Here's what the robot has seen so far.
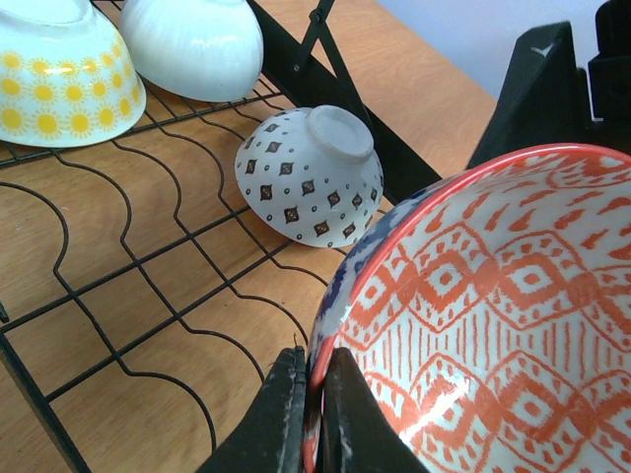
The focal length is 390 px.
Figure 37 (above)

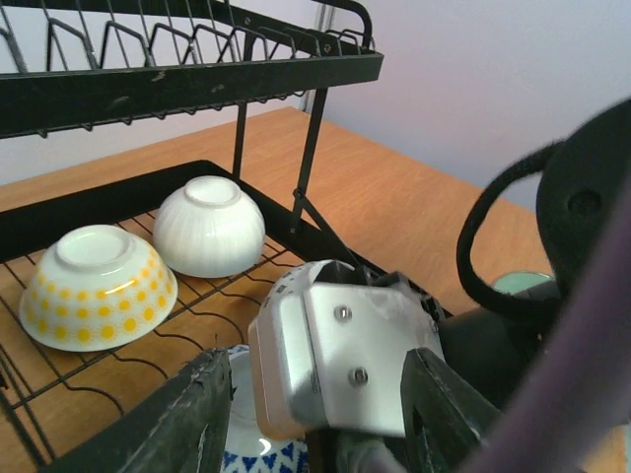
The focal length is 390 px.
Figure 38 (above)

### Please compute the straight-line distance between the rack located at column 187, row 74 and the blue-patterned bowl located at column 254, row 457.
About 20.3 cm.

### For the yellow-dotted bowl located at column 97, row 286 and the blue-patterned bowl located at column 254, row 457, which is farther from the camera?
The yellow-dotted bowl.

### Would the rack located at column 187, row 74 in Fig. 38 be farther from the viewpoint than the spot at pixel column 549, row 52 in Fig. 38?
No.

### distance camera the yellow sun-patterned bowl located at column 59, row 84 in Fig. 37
About 21.1 cm.

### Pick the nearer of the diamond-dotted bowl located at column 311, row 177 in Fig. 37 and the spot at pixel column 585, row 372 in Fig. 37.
The spot at pixel column 585, row 372 in Fig. 37.

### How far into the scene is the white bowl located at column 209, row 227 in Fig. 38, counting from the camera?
About 36.7 cm.

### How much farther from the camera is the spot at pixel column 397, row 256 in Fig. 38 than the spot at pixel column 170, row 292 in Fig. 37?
27.6 cm.

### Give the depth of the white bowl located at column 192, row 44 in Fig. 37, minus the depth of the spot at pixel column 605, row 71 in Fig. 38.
-33.8 cm.

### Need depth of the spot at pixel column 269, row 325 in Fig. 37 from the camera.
About 24.7 cm.

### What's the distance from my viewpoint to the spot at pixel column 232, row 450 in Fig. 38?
About 21.5 cm.

